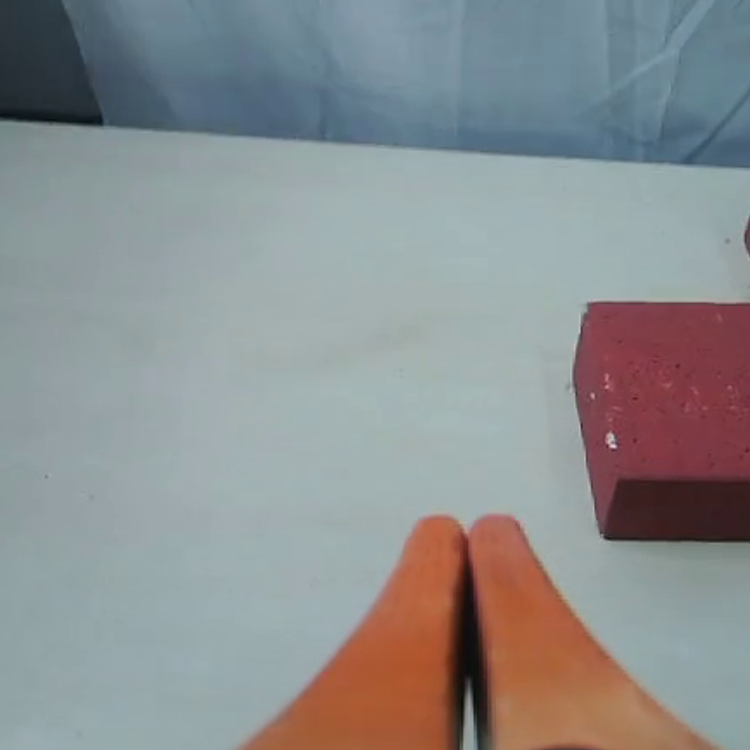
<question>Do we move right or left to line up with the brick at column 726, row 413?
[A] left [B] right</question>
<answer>[B] right</answer>
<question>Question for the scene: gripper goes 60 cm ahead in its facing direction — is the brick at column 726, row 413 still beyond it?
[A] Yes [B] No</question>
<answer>[B] No</answer>
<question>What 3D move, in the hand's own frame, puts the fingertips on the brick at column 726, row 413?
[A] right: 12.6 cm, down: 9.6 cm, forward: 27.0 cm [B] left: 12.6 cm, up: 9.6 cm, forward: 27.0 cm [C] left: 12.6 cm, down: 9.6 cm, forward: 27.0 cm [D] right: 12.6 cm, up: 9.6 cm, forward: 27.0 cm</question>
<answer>[A] right: 12.6 cm, down: 9.6 cm, forward: 27.0 cm</answer>
